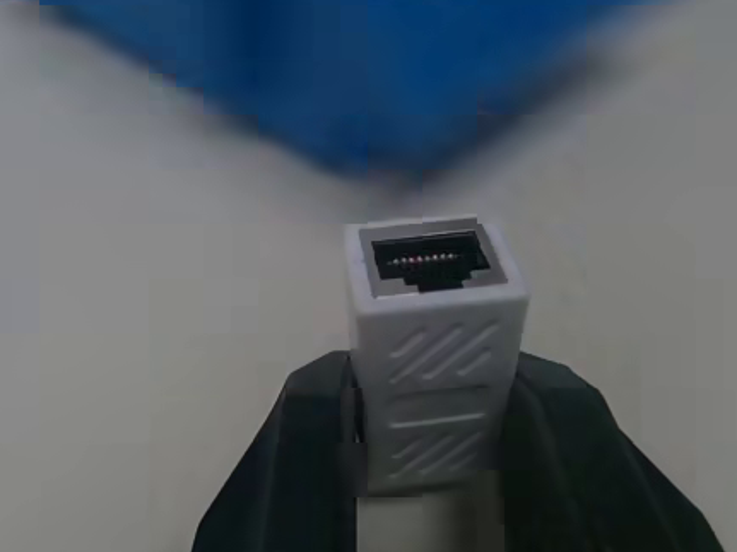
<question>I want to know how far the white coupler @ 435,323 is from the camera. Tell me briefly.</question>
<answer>The depth is 7.8 cm.</answer>
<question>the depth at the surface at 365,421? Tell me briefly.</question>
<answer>Maybe 8.5 cm.</answer>
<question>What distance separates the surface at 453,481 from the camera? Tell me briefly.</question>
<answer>Roughly 9.3 cm.</answer>
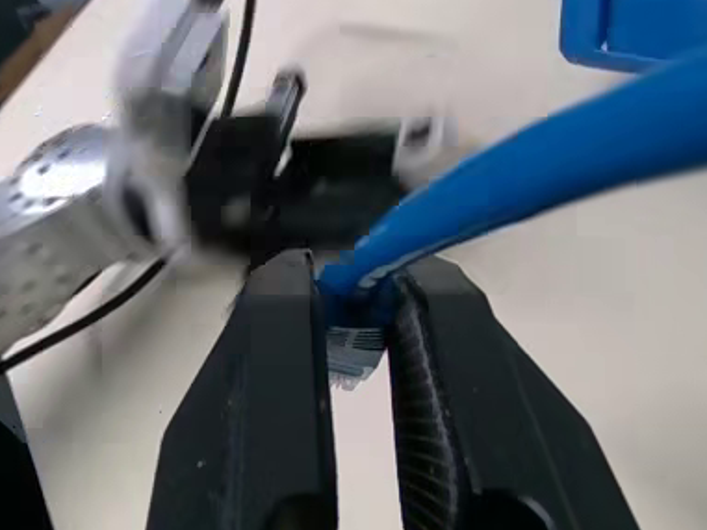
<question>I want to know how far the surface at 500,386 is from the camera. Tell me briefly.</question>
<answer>The depth is 7.1 cm.</answer>
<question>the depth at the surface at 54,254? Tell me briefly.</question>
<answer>Maybe 29.4 cm.</answer>
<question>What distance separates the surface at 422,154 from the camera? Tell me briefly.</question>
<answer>Roughly 28.2 cm.</answer>
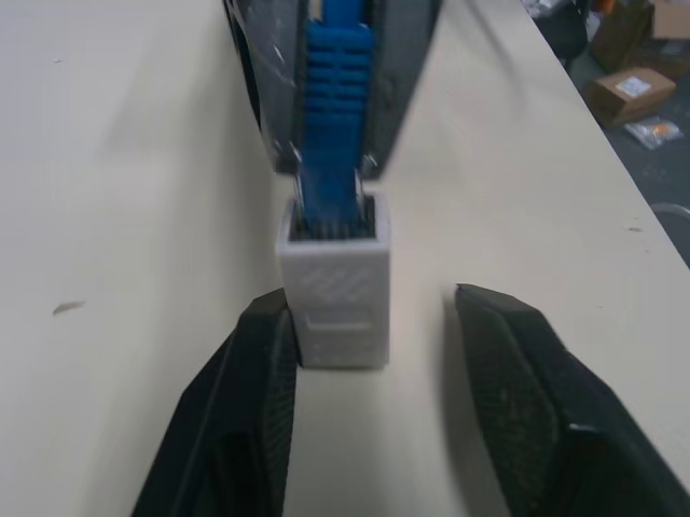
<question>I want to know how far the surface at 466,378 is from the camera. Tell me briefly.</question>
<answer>The depth is 9.5 cm.</answer>
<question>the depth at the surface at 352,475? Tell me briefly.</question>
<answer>Maybe 8.3 cm.</answer>
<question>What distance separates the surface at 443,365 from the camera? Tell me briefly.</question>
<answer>Roughly 9.6 cm.</answer>
